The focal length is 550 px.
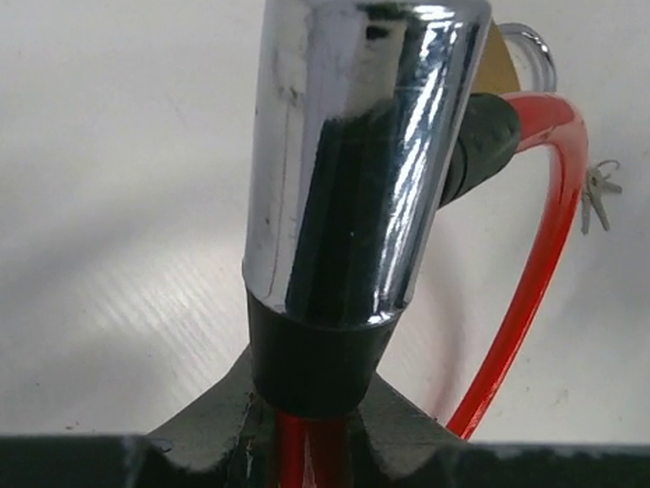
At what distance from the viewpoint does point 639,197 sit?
1.325 feet

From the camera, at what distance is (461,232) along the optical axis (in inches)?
11.87

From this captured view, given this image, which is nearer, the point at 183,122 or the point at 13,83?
the point at 13,83

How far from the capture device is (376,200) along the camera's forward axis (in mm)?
61

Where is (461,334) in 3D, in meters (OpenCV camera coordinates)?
(0.073, 0.049, 0.292)

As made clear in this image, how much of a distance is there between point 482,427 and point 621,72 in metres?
0.29

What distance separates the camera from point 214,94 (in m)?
0.23

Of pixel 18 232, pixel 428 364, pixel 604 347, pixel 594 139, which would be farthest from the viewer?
pixel 594 139

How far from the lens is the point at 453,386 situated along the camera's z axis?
28.4 centimetres

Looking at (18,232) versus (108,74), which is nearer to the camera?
(18,232)

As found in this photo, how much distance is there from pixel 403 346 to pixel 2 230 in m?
0.18

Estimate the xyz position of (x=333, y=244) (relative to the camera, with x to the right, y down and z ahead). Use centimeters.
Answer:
(0.1, 0.0, 6.4)

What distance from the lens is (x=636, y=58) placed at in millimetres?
425

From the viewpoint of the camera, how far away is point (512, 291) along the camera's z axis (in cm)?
31.7

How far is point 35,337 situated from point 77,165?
6.4 cm

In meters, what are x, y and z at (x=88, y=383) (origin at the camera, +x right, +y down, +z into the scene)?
(-0.085, 0.050, 0.191)

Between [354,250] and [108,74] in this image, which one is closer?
[354,250]

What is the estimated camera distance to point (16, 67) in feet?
0.64

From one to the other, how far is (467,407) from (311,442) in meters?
0.19

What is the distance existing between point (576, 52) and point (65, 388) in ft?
1.23

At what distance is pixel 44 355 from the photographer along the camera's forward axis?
0.18 metres

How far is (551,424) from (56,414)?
270mm

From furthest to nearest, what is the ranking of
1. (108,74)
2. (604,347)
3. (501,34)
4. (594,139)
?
(594,139)
(604,347)
(501,34)
(108,74)
